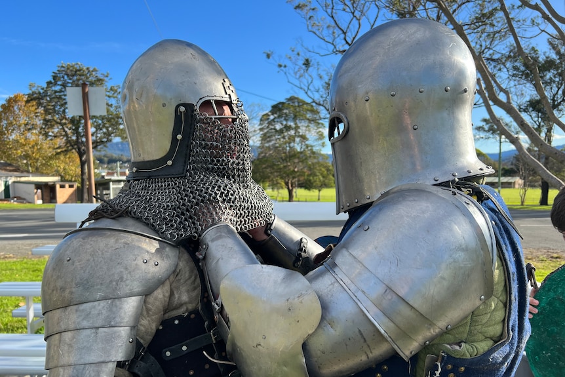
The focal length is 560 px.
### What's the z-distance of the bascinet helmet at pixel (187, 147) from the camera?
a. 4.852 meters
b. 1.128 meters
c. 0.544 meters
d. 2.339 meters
b.

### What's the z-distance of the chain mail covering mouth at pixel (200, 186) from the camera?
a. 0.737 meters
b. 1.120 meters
b.

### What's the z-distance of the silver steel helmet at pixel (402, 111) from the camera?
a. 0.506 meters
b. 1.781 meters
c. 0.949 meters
c.

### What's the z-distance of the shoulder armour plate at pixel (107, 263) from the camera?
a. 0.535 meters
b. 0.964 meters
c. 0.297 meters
b.

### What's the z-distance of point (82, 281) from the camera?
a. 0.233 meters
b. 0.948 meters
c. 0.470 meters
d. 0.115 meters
b.

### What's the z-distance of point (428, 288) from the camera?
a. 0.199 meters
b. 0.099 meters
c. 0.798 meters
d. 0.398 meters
c.

